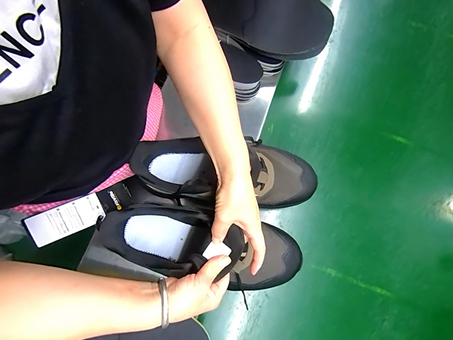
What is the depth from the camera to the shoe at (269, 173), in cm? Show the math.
Edge pixels: (129, 161), (318, 180)
Actual size across the view: about 32.8 cm
Size in the image = sqrt((318 - 129)^2 + (180 - 161)^2) = 190 px
Focal length: about 230 px
Distance = focal length * actual size / size in the image = 230 * 32.8 / 190 = 39.7 cm
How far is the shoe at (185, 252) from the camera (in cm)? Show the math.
Edge pixels: (97, 227), (300, 266)
Actual size across the view: about 31.8 cm
Size in the image = sqrt((300 - 97)^2 + (266 - 227)^2) = 207 px
Distance = focal length * actual size / size in the image = 230 * 31.8 / 207 = 35.3 cm
